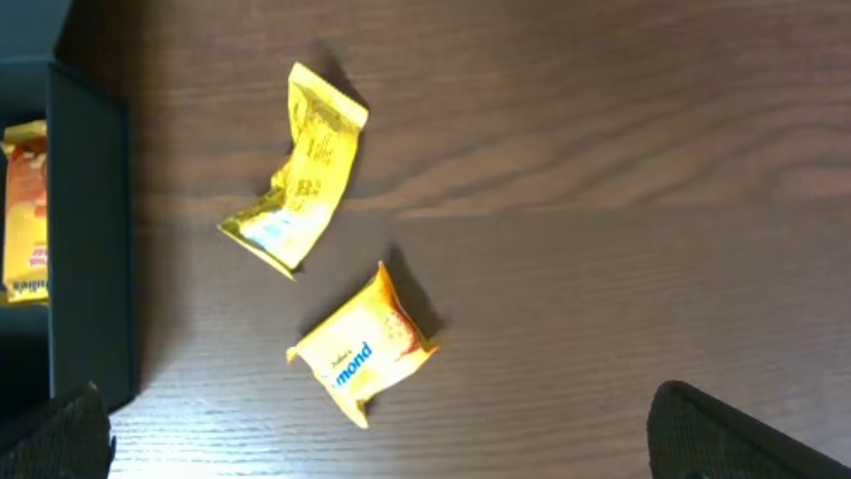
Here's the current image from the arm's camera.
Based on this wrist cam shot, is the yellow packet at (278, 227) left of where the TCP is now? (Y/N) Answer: Y.
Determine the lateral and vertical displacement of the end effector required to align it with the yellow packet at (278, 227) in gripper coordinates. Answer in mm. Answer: left by 51; down by 57
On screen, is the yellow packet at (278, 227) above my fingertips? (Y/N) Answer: Y.
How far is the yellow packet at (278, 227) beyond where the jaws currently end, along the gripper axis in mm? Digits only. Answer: 202
